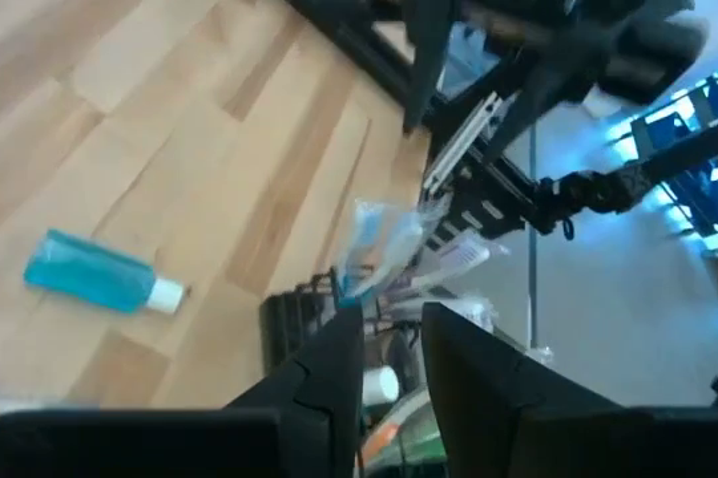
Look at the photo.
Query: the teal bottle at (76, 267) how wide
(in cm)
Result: Roughly 3.6 cm.
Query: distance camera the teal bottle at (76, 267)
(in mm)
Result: Close to 269 mm.
